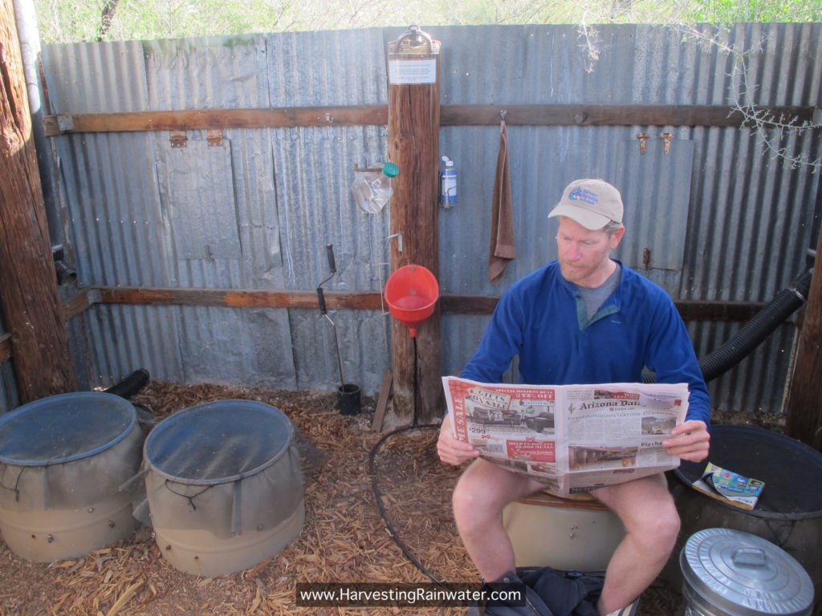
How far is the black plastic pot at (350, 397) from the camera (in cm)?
471.5
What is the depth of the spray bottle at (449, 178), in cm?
414.8
